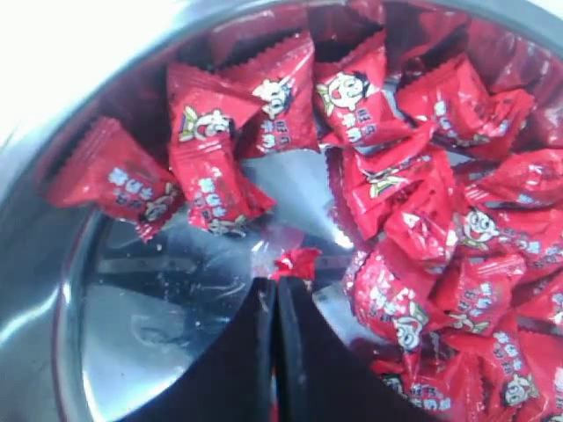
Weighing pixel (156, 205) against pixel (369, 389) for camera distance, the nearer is pixel (369, 389).
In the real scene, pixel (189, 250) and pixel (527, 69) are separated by 12.2 centimeters, point to point.
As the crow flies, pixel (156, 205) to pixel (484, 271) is 10.6 centimeters.
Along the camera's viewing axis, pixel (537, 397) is 15.2 centimeters out.
